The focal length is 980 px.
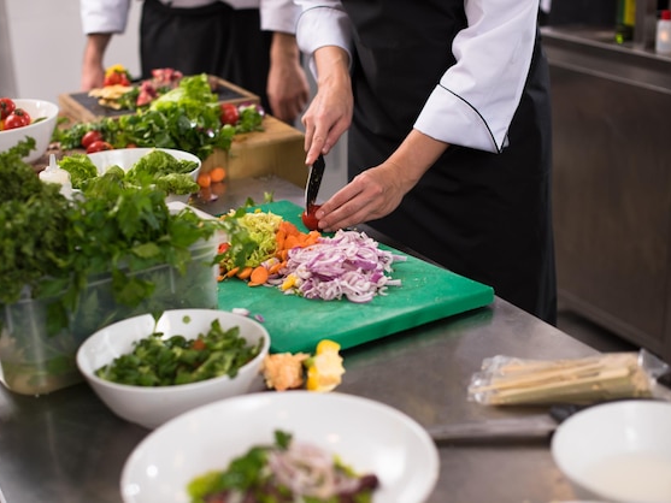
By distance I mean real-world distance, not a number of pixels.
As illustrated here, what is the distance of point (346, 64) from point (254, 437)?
1333mm

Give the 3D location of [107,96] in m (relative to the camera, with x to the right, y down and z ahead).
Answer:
(-0.62, -0.42, 2.65)

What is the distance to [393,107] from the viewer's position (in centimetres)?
219

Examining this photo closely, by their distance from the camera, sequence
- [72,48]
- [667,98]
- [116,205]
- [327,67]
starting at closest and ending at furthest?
1. [116,205]
2. [327,67]
3. [667,98]
4. [72,48]

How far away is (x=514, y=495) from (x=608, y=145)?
2181mm

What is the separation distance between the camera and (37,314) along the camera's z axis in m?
1.25

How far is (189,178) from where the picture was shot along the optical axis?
1887 mm

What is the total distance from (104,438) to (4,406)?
0.18 metres

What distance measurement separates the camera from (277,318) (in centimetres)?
148

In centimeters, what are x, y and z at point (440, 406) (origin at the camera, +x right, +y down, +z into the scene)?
(14, 20, 127)

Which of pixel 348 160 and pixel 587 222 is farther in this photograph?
pixel 587 222

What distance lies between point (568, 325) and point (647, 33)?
3.41ft

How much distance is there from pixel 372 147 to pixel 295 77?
3.10 ft

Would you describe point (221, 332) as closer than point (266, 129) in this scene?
Yes

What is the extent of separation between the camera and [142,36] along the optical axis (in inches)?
135

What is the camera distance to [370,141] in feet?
7.57

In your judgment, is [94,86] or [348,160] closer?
[348,160]

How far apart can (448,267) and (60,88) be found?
270cm

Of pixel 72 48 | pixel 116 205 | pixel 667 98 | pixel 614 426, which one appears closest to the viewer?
pixel 614 426

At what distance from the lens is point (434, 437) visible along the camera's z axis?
1164mm

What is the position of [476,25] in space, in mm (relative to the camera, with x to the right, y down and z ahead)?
(272, -436, 1891)

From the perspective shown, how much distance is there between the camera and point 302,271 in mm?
1577

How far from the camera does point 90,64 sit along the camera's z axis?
3162 millimetres
